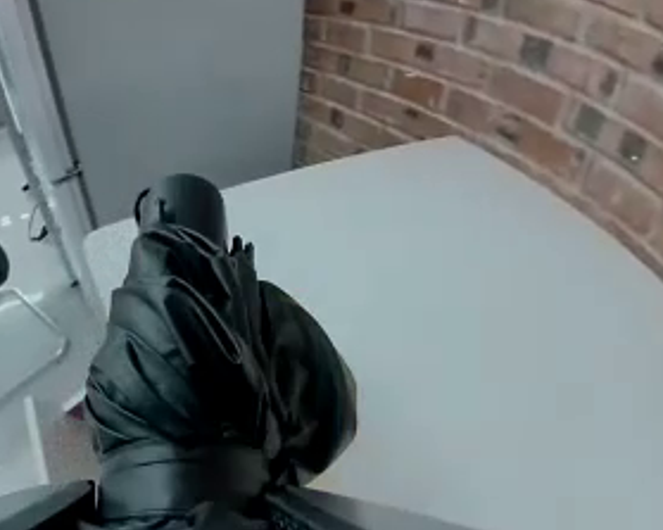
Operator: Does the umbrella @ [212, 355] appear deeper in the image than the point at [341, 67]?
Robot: nope
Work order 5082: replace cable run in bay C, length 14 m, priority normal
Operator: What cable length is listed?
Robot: 14 m
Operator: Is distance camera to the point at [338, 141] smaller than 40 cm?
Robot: nope
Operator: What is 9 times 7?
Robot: 63
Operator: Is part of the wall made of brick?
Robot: Yes, part of the wall is brick.
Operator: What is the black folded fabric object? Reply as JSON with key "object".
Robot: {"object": "umbrella"}
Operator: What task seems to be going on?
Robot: A gripper seems to be handling a folded black umbrella over a white table.
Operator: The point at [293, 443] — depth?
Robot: about 10.9 cm
